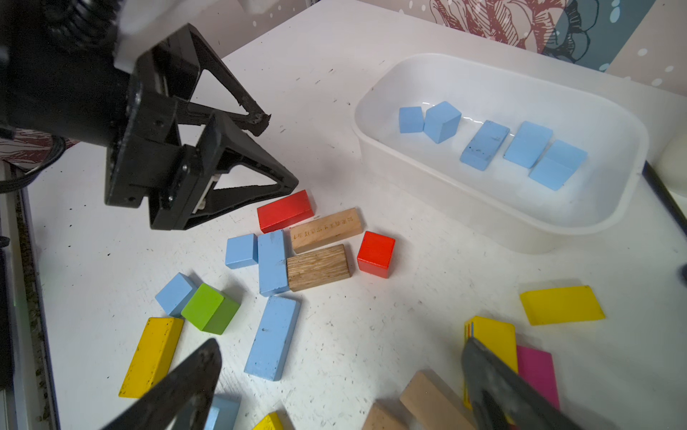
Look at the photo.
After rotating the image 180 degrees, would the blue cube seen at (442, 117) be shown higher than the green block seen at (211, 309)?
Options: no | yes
no
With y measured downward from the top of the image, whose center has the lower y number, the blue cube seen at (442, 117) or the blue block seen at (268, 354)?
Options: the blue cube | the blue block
the blue cube
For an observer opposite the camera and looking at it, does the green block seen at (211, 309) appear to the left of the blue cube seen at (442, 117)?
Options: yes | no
no
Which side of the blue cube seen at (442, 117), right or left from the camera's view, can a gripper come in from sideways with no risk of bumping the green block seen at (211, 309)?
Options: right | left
right
